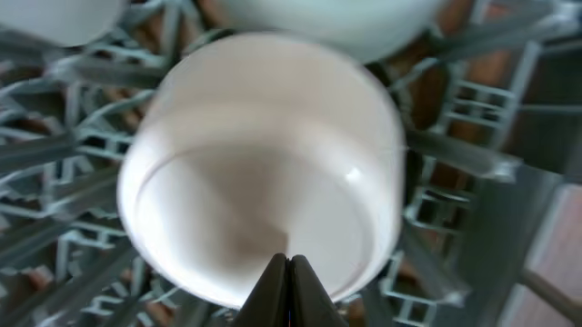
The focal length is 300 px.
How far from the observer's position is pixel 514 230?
154 millimetres

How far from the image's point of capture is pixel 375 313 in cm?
18.9

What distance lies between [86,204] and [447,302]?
150 millimetres

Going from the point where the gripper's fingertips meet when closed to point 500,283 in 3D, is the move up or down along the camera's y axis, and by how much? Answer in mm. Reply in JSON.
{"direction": "down", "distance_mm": 30}

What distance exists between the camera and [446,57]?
16.0 centimetres

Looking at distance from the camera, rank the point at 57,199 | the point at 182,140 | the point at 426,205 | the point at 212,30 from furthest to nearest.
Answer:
the point at 426,205 > the point at 212,30 > the point at 57,199 > the point at 182,140

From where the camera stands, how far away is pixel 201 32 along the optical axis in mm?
170

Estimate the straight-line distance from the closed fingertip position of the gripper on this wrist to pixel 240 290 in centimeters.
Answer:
2.1

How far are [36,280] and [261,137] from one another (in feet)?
0.78

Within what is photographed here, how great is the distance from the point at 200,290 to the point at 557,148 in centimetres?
18.1

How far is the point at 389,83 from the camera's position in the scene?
17.4cm

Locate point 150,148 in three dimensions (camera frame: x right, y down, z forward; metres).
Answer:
(-0.044, -0.004, 0.094)

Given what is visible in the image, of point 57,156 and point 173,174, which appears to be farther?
point 57,156

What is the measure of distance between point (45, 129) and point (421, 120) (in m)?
0.24

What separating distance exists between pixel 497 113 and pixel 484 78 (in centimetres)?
2.3

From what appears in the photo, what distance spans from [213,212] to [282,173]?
26mm

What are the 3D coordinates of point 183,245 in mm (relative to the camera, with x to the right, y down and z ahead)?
(-36, 29, 101)

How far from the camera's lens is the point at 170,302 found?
0.20 metres

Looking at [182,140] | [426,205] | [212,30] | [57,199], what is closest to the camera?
[182,140]

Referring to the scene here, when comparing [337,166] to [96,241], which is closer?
[337,166]

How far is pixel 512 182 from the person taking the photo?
0.16 meters

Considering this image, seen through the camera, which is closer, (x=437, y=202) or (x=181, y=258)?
(x=181, y=258)

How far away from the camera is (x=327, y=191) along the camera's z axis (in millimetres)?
95

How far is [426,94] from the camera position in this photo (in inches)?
7.14

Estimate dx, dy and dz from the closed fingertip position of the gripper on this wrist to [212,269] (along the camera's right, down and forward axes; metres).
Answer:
(-0.026, 0.002, 0.007)

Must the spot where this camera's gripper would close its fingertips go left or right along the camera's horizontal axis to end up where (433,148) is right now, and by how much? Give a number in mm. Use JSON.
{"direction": "right", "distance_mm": 72}

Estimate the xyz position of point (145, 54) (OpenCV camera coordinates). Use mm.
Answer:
(-84, -63, 172)
